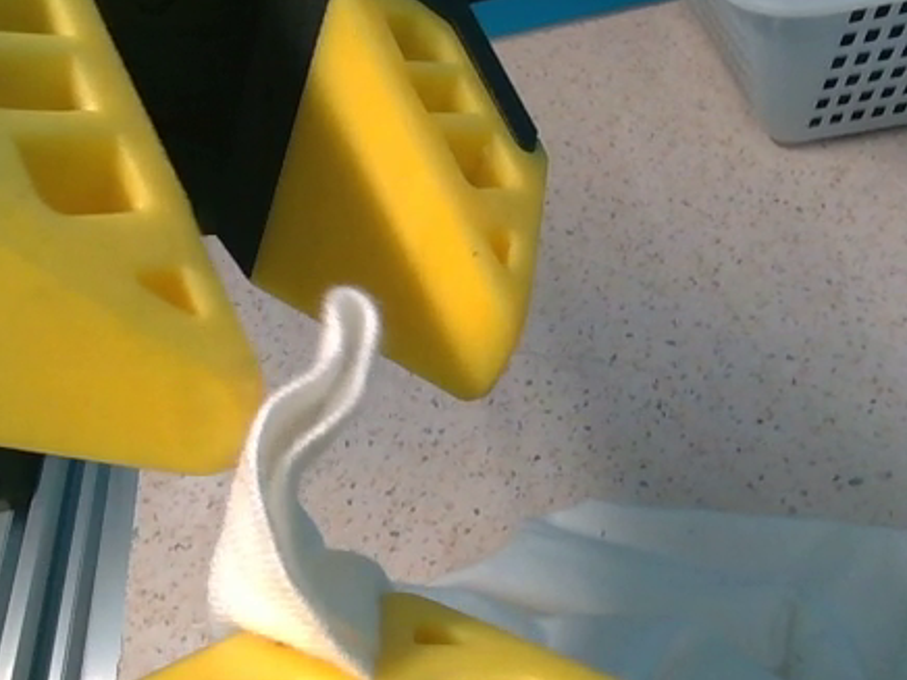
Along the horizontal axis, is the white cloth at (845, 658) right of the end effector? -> yes
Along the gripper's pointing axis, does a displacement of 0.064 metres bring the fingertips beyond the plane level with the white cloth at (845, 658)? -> no
